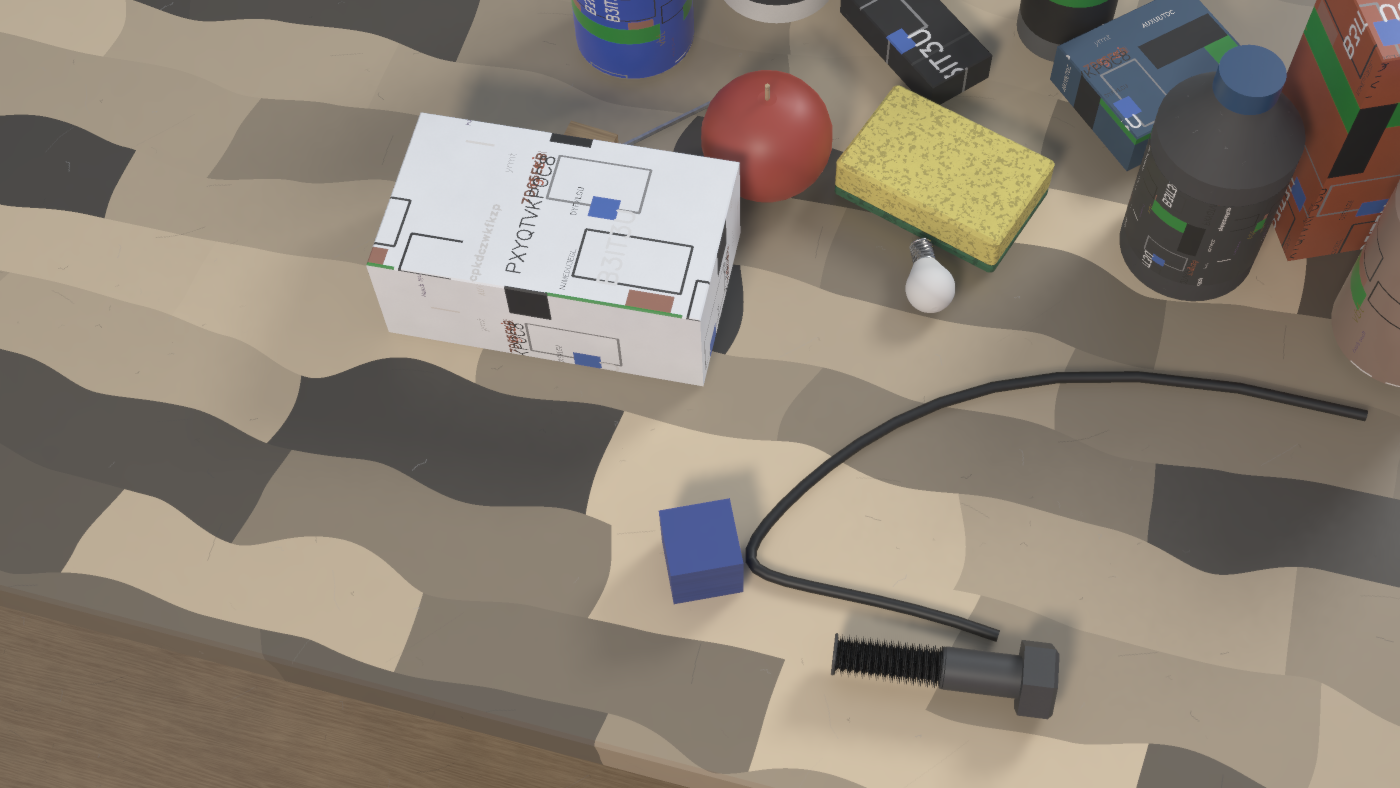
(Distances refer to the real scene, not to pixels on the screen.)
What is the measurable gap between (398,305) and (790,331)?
197 millimetres

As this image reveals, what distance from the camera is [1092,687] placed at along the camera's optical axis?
0.82 metres

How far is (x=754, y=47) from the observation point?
1.00 metres

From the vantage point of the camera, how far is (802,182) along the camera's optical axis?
92.1 centimetres

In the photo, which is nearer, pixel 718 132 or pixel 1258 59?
pixel 1258 59

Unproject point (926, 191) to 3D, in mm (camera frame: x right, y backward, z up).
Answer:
(116, -919, 103)

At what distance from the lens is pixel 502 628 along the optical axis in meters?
0.84

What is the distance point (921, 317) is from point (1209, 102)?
178mm

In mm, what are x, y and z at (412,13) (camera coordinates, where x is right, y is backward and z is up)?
(-163, -1022, 216)

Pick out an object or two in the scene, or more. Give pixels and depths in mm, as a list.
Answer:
- cube [702,551]: 820 mm

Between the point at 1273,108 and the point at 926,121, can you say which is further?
the point at 926,121

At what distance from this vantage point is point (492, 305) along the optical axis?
2.862 feet

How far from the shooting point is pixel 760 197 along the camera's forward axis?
92.6cm

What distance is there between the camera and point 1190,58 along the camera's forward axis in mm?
955

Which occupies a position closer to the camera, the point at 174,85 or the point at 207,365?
the point at 207,365

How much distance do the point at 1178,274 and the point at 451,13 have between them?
0.43m

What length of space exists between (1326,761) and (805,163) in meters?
0.38

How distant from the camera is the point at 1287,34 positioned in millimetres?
999
